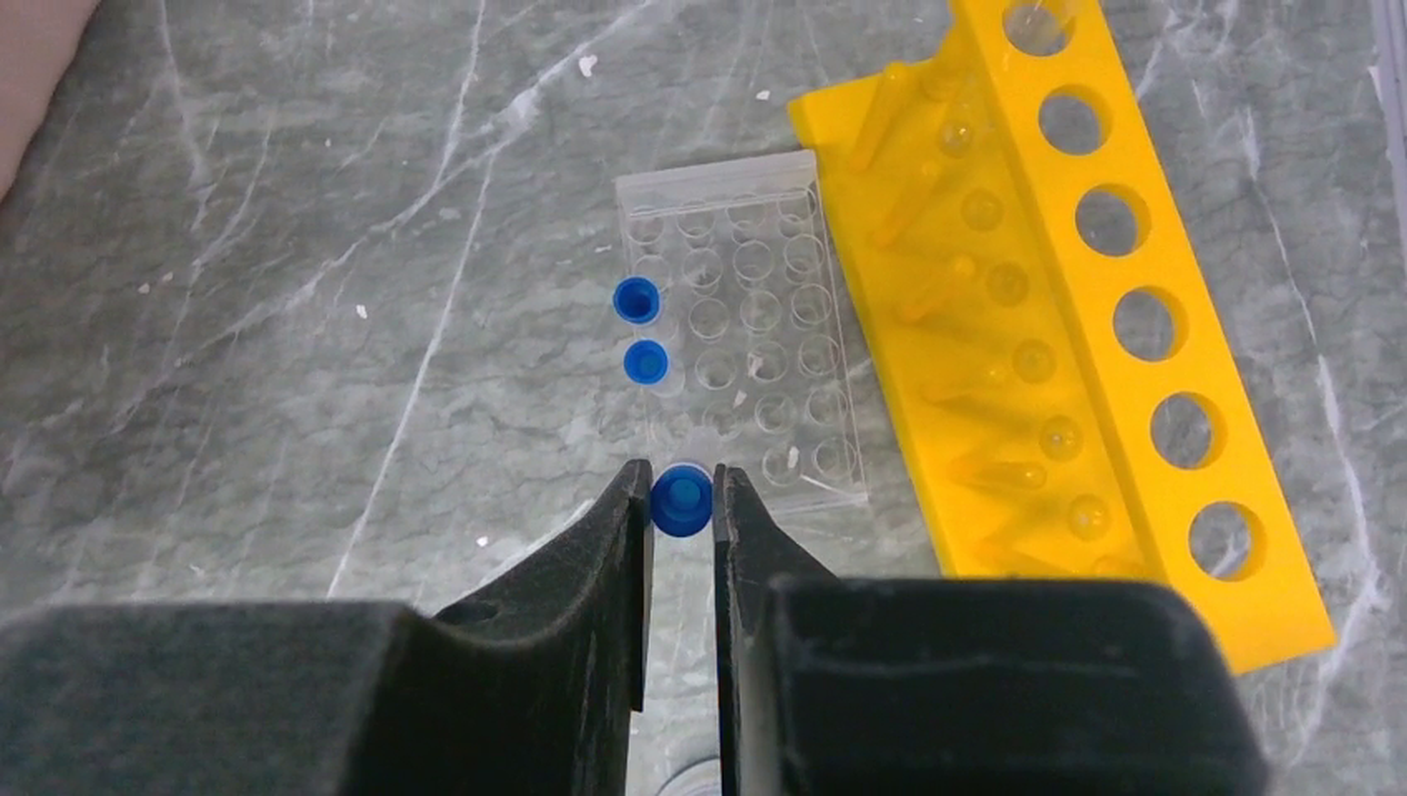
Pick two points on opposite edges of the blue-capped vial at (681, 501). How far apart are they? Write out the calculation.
Physical span ~ 1.4 cm
Edges: (681, 465), (681, 538)
Span in the image = 538 - 465 = 73 px
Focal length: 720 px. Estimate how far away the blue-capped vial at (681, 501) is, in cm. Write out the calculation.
Depth = focal length * physical span / span in the image = 720 * 1.4 / 73 = 13.8 cm
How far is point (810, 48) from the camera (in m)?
0.307
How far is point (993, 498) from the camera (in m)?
0.275
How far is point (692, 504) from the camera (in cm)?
14.0
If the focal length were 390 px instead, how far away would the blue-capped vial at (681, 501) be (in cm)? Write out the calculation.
Depth = focal length * physical span / span in the image = 390 * 1.4 / 73 = 7.5 cm
